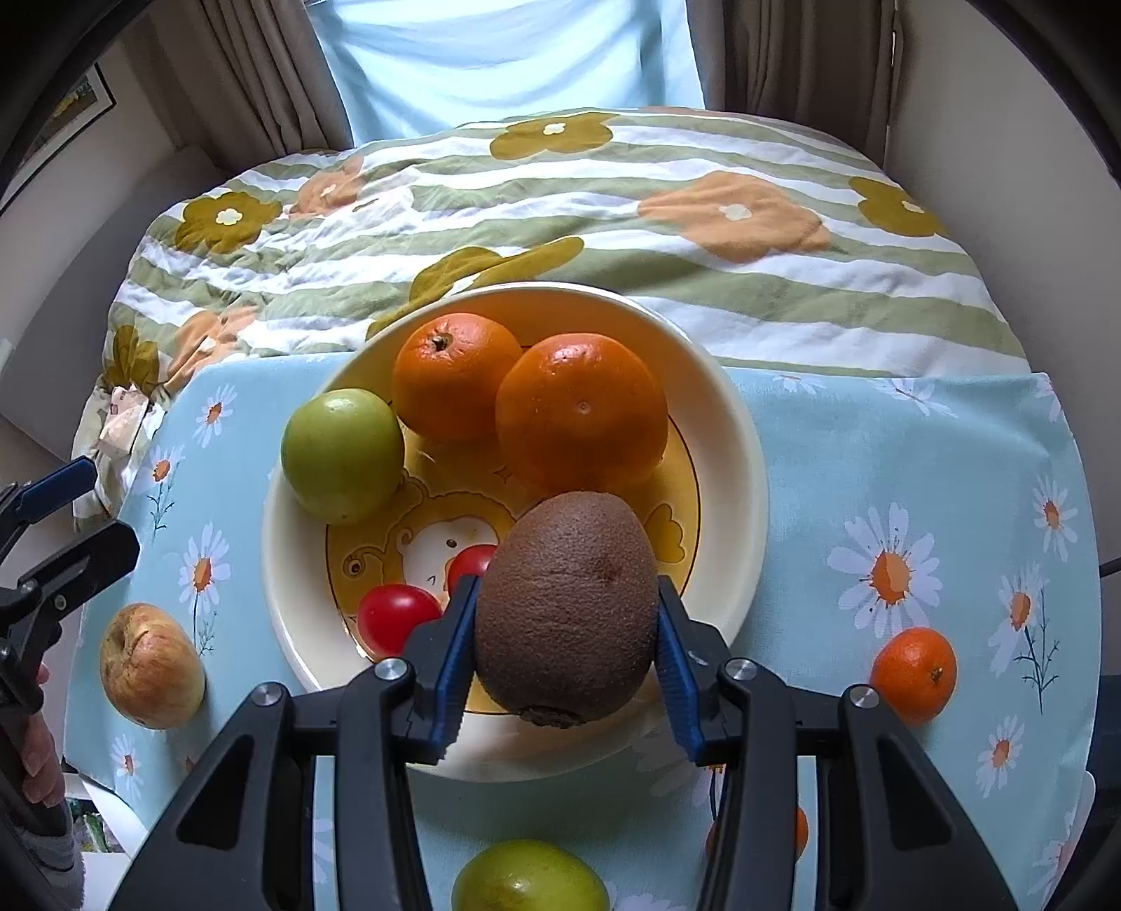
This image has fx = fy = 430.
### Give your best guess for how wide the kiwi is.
1.7 in

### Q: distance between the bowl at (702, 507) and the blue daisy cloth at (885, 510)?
3.5 in

